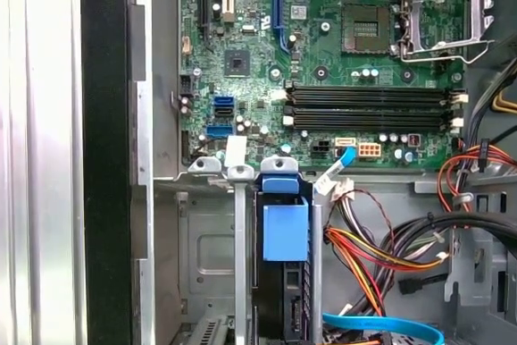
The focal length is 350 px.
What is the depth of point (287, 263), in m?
0.170
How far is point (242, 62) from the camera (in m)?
0.297
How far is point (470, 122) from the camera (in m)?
0.303
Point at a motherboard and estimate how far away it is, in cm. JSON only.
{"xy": [307, 78], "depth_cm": 30.0}
